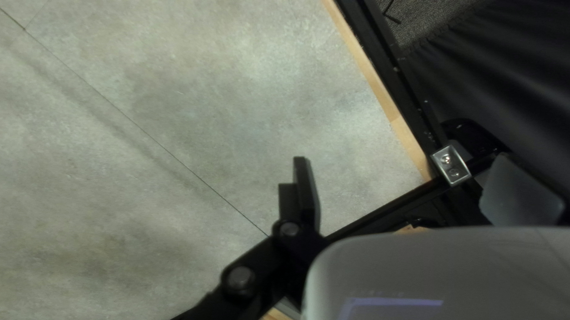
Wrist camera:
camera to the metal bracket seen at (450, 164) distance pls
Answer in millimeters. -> Estimated at 282 millimeters.
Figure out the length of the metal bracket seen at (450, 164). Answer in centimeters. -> About 3.4 centimeters, I think.
